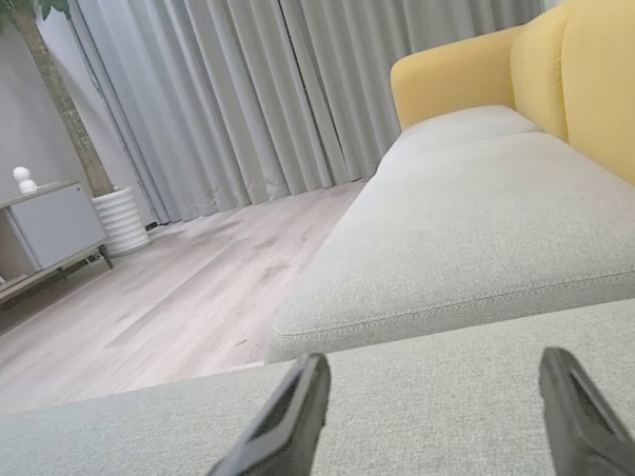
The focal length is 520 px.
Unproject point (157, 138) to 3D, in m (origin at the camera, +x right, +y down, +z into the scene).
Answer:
(-1.076, -0.664, 4.056)

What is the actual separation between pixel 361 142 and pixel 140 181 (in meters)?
1.635

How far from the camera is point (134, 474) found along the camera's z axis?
0.339m

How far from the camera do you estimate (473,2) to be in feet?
10.973

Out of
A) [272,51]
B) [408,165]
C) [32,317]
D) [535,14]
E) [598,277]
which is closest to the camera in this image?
[598,277]

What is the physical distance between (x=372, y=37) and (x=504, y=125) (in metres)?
2.037

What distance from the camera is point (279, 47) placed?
3.696 m

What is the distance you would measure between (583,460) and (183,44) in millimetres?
4066

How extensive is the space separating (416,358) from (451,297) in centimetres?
20.4

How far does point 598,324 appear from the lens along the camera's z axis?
0.343 m

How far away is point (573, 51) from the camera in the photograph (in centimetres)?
124.6

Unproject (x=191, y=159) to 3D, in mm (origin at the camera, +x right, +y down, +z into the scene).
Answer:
(-859, -529, 4048)

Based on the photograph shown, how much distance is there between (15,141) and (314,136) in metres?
1.688

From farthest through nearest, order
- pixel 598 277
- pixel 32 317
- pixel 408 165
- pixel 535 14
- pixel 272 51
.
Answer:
1. pixel 272 51
2. pixel 535 14
3. pixel 32 317
4. pixel 408 165
5. pixel 598 277

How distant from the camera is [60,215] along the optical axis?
2892mm

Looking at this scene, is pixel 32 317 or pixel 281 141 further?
pixel 281 141

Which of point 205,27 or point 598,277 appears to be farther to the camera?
point 205,27

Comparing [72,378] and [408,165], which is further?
[72,378]

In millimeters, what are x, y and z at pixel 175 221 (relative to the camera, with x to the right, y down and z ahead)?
(-1025, -99, 4209)

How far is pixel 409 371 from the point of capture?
14.13 inches

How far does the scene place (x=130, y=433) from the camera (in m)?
0.406

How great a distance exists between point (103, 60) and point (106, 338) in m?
2.598

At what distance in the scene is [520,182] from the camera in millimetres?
844
